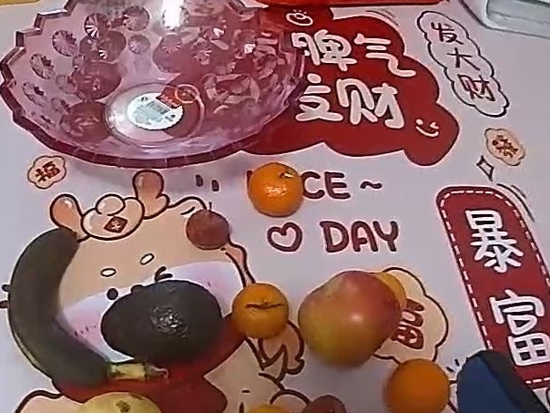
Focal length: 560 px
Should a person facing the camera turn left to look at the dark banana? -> No.
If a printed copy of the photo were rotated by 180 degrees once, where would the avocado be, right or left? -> Right.
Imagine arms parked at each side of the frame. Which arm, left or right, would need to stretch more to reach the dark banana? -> Right.
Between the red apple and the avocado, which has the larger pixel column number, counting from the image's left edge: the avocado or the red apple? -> The red apple.
